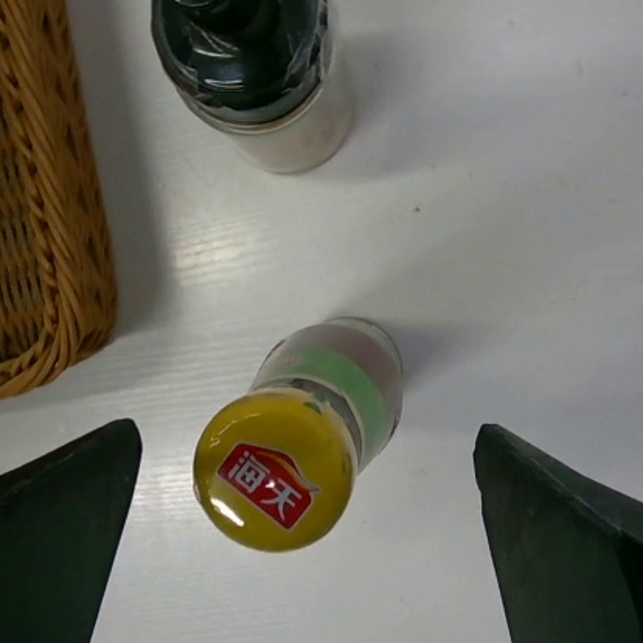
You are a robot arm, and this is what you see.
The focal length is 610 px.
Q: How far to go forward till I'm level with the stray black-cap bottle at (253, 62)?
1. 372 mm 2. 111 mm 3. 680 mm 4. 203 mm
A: 2
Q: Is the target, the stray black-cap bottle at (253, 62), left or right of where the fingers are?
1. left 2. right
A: 1
